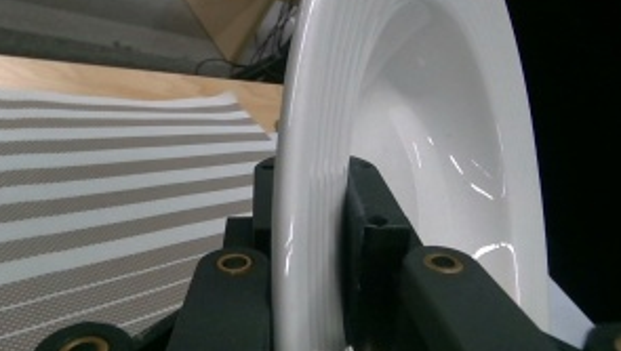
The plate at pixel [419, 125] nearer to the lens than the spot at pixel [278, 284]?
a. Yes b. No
b. No
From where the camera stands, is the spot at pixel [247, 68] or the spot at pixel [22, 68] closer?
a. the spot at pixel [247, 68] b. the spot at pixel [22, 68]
b. the spot at pixel [22, 68]
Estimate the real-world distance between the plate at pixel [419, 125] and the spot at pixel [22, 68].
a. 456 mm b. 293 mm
b. 293 mm
